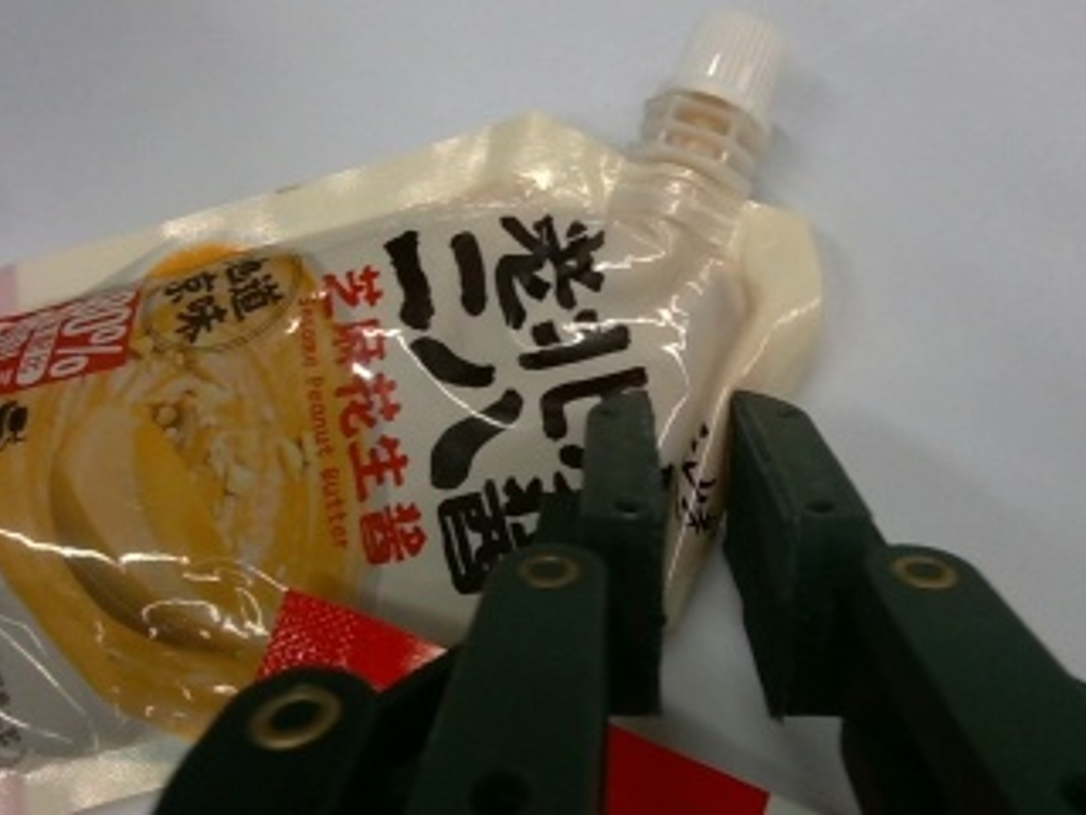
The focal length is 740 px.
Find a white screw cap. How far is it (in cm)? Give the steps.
Pixel: (731, 62)
Edges: (689, 41), (775, 81)
Apparent size = √((775 − 689)² + (81 − 41)²) = 95 px
Actual size ≈ 1.6 cm
Depth = focal length × actual size ÷ apparent size = 740 × 1.6 ÷ 95 = 12.5 cm
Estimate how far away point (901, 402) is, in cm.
11.5
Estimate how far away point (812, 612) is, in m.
0.070
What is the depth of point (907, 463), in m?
0.111
